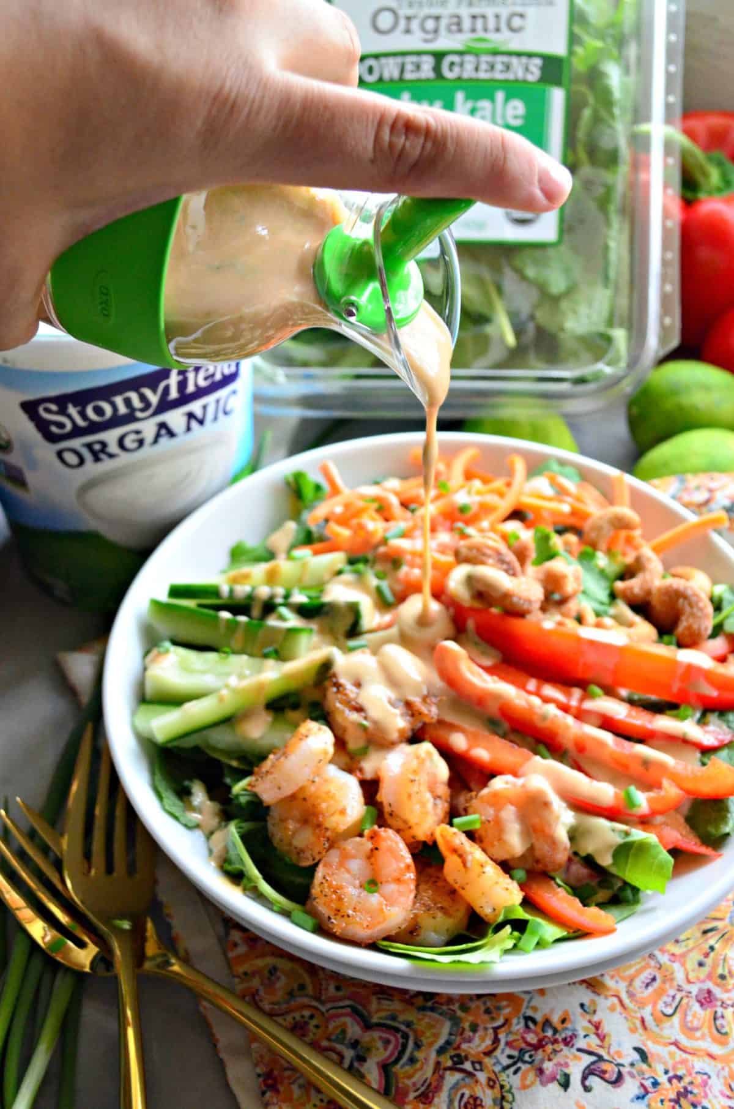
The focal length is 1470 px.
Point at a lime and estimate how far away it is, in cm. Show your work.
Location: (525, 424)
Edges: (466, 420), (570, 431)
Apparent size = √((570 − 466)² + (431 − 420)²) = 105 px
True size ≈ 5.0 cm
Distance from the camera = focal length × true size ÷ apparent size = 1470 × 5.0 ÷ 105 = 70.0 cm
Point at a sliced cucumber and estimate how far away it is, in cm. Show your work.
Location: (243, 696)
Edges: (152, 734), (336, 657)
Apparent size = √((336 − 152)² + (734 − 657)²) = 199 px
True size ≈ 7.5 cm
Distance from the camera = focal length × true size ÷ apparent size = 1470 × 7.5 ÷ 199 = 55.4 cm
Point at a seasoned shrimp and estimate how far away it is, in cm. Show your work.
Location: (378, 698)
Edges: (326, 710), (426, 687)
Apparent size = √((426 − 326)² + (710 − 687)²) = 103 px
True size ≈ 3.7 cm
Distance from the camera = focal length × true size ÷ apparent size = 1470 × 3.7 ÷ 103 = 52.8 cm
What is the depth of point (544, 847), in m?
0.502
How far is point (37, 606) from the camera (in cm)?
65.1
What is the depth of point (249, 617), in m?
0.590
